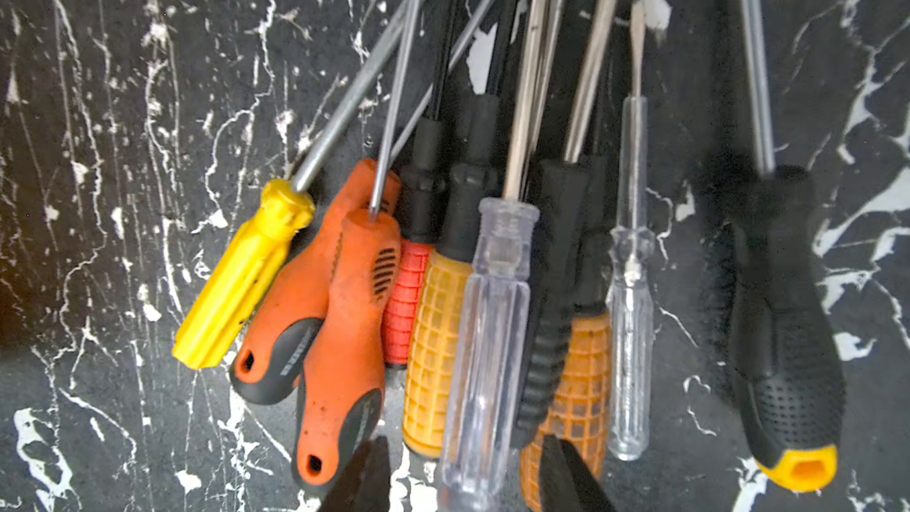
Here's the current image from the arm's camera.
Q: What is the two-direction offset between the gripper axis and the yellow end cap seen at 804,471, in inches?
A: It's 3.7 in to the right and 1.2 in down.
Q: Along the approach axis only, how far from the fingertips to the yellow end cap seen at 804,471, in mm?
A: 21 mm.
